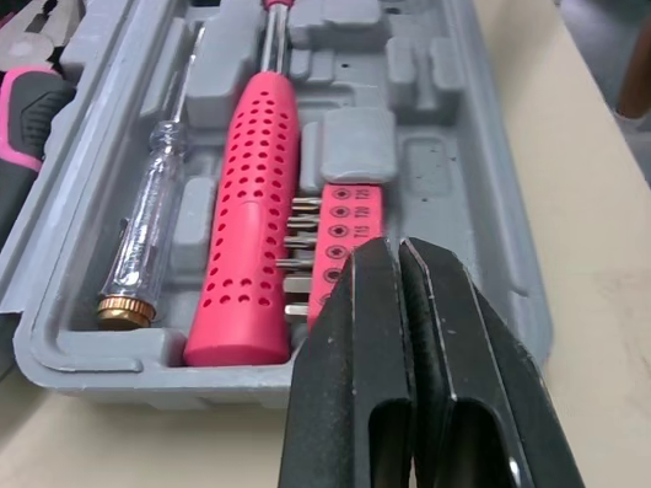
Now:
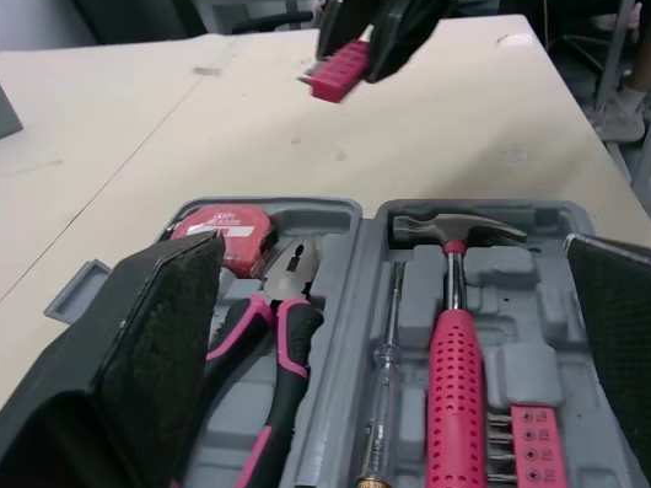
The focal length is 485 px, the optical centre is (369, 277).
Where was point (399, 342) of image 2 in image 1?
[190, 121]
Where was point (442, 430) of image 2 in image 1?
[228, 224]
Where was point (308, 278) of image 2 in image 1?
[60, 41]
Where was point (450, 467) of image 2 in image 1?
[231, 270]
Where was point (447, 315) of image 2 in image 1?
[256, 80]
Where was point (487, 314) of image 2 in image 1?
[316, 83]
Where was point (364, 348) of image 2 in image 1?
[126, 125]
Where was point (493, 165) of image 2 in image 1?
out of view
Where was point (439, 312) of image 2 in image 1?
[246, 79]
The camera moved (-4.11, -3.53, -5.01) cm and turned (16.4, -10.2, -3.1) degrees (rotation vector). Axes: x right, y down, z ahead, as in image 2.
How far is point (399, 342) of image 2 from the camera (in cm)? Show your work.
In image 1: (190, 121)
Lens distortion: small
With the camera's turn undone = (190, 121) rotated by (-16.4, 10.2, 3.1) degrees = (294, 262)
Shift in x = 294 - 399 = -105 px
Pixels from centre = 294 - 369 = -75 px
Depth = (focal length × move right - pixels from centre × move ahead) / shift = (485 × (-4.11) - (-75) × (-5.01)) / (-105) = (-1993.35 - 375.75) / (-105) = -2369.1 / (-105) = 22.6 cm
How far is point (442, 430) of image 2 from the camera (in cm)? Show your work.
In image 1: (228, 224)
Lens distortion: small
With the camera's turn undone = (228, 224) rotated by (-16.4, 10.2, 3.1) degrees = (317, 359)
Shift in x = 317 - 442 = -125 px
Pixels from centre = 317 - 369 = -52 px
Depth = (focal length × move right - pixels from centre × move ahead) / shift = (485 × (-4.11) - (-52) × (-5.01)) / (-125) = (-1993.35 - 260.52) / (-125) = -2253.87 / (-125) = 18.0 cm
